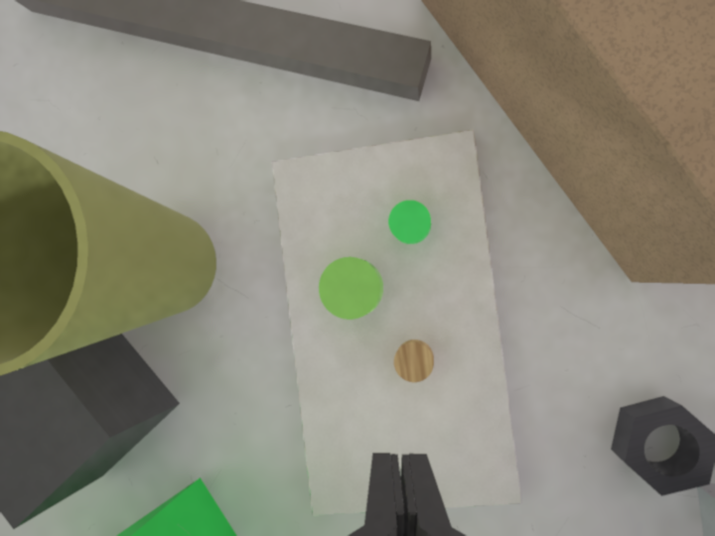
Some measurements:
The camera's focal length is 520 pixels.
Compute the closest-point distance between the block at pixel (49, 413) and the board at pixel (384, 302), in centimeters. 6.2cm
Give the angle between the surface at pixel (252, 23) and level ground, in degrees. 0 degrees
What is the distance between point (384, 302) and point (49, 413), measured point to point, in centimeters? 14.2cm
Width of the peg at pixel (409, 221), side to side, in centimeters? 1.8cm
